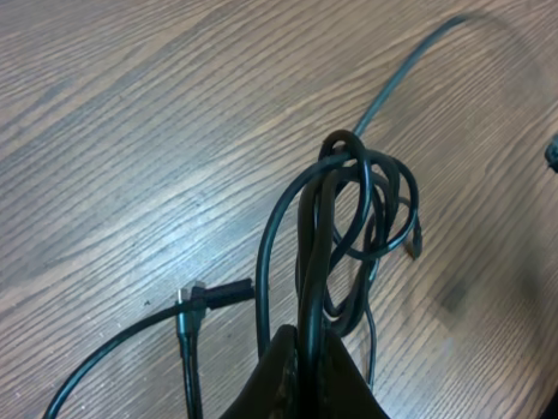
Which one is closer to the lens, the point at [442, 209] or the point at [151, 324], in this image? Reply in plain English. Answer: The point at [151, 324], by the look of it.
Is the point at [485, 207] nearer to the point the photo was taken from than the point at [27, 249]? Write 1 for yes and 0 for no. Answer: 0
Say the depth of the point at [113, 211]. Reply in plain English. Answer: Maybe 313 mm.
need distance the point at [27, 249] to the point at [113, 211]
Reply in plain English. Answer: 62 mm or so.
depth from camera for the point at [172, 150]
Reply in plain English. Answer: Approximately 333 mm.
Tell me if the point at [235, 197] is nearer to the camera than 100 mm. Write 1 for yes and 0 for no. Answer: 0
Could you tell me how far apart the point at [172, 150] and the point at [151, 324] really are? Reply in plain English. Answer: I'd say 139 mm.
